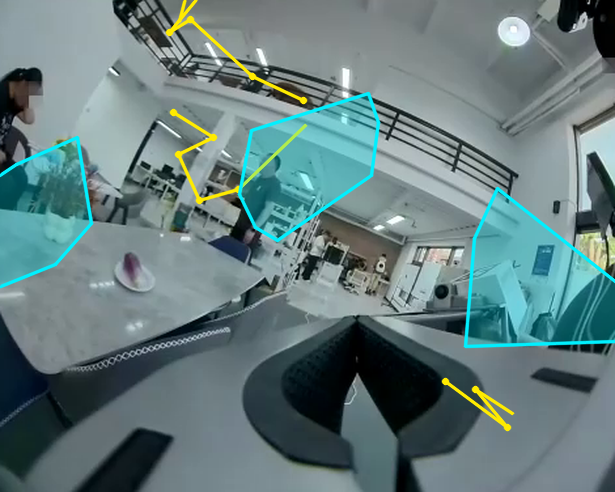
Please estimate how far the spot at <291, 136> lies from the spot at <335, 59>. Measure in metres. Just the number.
3.8
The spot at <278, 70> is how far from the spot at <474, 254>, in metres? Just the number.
5.8
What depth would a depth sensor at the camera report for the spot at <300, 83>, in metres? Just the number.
3.2
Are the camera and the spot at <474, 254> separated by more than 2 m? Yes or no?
yes
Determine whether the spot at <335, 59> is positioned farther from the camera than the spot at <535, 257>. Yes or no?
yes
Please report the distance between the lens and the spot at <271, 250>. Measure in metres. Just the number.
3.4
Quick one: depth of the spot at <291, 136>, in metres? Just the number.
3.0
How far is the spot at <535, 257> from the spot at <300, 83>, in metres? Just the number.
5.2
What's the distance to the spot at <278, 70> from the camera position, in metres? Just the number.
3.2
